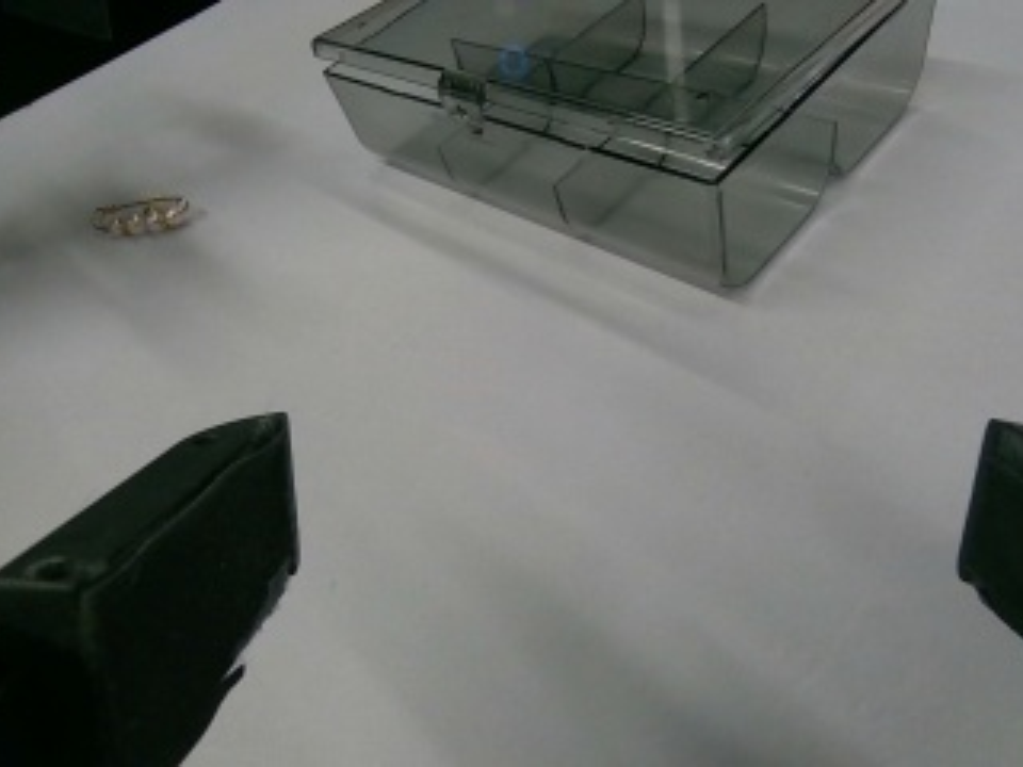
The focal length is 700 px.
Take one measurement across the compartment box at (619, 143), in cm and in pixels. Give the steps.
True span ~ 19.6 cm
Edges: (362, 143), (874, 143)
Span in pixels = 874 - 362 = 512 px
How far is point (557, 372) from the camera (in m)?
0.207
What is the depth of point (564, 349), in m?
0.211
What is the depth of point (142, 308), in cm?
28.0
